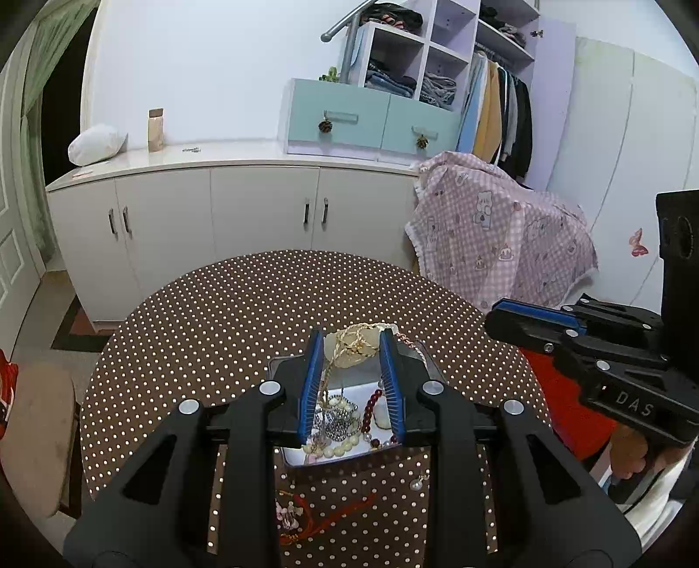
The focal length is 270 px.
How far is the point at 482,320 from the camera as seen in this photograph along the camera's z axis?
387mm

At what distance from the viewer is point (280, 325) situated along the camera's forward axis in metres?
0.321

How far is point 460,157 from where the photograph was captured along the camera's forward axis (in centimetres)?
98.5

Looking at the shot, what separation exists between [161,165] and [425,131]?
1.020m

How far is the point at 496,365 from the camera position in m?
0.309

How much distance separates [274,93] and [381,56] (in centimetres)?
57.3

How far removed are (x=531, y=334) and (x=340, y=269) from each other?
1.174 ft

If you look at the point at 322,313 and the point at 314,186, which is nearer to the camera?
the point at 322,313

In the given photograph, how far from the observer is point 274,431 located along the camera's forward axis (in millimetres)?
63

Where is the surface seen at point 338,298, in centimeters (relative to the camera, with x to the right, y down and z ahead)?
(-1.8, 4.0, 38.6)

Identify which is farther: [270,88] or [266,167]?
[270,88]

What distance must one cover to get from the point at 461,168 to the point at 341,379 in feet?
3.124

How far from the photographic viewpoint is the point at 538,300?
0.928m

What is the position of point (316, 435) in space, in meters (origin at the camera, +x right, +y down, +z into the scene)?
(-0.031, 0.149, 0.210)

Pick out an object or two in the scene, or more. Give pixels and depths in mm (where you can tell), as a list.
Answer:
- round brown dotted table (219, 315): 313 mm
- pearl bracelet (332, 445)
- pale stone (355, 346): 128 mm
- red cord trinket (329, 521)
- dark red bead bracelet (370, 406)

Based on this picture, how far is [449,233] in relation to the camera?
0.993 metres

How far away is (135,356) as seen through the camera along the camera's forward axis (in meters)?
0.225

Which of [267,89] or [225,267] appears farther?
[267,89]
